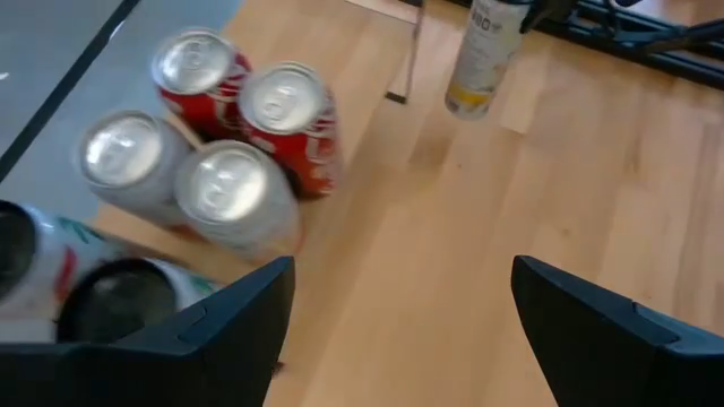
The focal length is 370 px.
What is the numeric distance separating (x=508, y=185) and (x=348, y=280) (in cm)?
25.1

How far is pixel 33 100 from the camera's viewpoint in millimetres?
1419

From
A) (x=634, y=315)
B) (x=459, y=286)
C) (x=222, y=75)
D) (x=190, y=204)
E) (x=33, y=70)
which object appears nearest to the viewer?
(x=634, y=315)

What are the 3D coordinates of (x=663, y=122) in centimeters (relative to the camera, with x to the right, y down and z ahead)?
(43.5, -12.4, 52.9)

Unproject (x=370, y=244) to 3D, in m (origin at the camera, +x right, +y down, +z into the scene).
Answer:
(0.007, 0.048, 0.475)

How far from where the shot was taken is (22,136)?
1.37 metres

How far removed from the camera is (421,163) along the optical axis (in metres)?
0.51

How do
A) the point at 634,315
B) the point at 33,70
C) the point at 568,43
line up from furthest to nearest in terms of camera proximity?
the point at 33,70, the point at 568,43, the point at 634,315

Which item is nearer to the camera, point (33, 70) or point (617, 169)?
point (617, 169)

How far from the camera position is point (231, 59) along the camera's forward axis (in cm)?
24.5

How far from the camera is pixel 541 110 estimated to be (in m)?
0.54

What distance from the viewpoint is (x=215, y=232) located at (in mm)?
214

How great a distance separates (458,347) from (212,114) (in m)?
0.37

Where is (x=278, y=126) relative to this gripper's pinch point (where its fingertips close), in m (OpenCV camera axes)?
(-0.064, -0.070, 0.119)

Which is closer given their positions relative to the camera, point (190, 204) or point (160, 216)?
point (190, 204)

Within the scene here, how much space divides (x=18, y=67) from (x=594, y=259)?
6.772 ft

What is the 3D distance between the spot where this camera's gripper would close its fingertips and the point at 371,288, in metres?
0.36

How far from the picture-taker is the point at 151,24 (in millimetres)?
1543

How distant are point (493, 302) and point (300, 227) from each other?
0.28m

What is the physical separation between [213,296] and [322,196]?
0.25 metres

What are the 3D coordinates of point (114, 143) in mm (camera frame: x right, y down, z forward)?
(-154, -40, 223)

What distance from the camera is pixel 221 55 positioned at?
9.64 inches

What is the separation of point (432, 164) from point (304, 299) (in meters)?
0.25

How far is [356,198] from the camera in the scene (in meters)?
0.49

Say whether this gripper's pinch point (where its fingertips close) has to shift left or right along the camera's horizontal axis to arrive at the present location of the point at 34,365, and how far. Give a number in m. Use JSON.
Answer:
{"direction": "left", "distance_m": 0.043}

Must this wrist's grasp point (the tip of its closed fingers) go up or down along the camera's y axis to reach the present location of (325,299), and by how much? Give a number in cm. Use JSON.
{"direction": "down", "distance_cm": 9.5}

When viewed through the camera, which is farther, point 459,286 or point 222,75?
point 459,286
